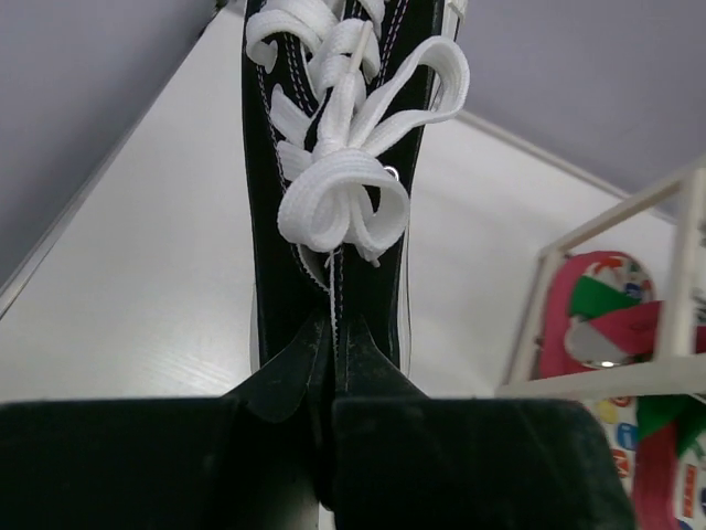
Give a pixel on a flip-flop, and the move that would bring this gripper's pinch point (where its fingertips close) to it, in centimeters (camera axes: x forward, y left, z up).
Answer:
(601, 320), offset (22.6, -22.1, -2.7)

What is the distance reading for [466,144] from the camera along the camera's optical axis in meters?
0.525

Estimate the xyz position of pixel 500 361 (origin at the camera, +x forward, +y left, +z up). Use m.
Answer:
(0.439, -0.147, -0.092)

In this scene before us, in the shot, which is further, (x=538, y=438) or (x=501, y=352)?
(x=501, y=352)

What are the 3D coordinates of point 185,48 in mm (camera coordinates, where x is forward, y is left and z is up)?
(476, 189, 248)

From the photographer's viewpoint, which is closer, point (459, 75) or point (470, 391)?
point (459, 75)

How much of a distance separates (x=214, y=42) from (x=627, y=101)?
1.507ft

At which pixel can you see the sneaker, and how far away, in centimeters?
(331, 210), 11.5 centimeters

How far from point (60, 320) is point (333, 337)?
1.098 feet

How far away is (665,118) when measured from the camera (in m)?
0.469

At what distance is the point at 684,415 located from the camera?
1.252ft

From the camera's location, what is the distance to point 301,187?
4.25 inches

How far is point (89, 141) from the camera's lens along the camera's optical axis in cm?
39.3

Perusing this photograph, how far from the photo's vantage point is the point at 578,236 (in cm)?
43.9

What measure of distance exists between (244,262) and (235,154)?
0.118 metres

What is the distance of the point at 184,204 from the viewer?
1.340 feet

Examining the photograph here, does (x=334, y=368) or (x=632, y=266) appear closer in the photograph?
(x=334, y=368)

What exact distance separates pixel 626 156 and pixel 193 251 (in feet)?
1.683

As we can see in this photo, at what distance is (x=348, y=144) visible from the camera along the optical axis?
122 millimetres
